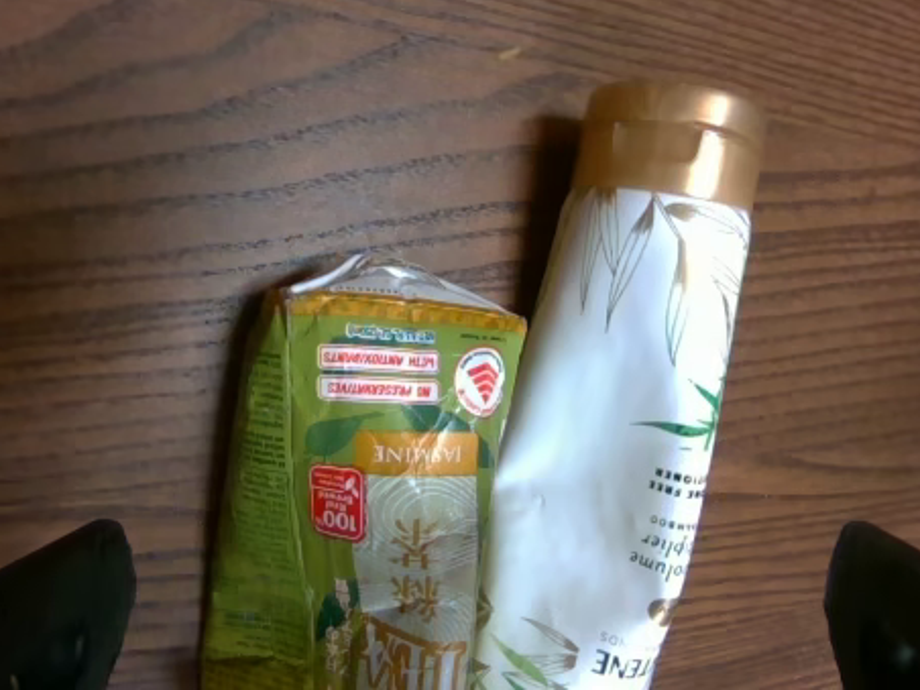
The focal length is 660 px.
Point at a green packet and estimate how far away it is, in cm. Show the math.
Position in the image: (387, 353)
Edge pixels: (231, 463), (488, 505)
Apparent span = √((488 − 231)² + (505 − 463)²) = 260 px
Actual span ≈ 5.6 cm
Distance from the camera = focal length × actual span ÷ apparent span = 660 × 5.6 ÷ 260 = 14.2 cm
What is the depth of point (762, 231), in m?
0.235
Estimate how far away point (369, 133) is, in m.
0.174
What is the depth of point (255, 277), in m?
0.164
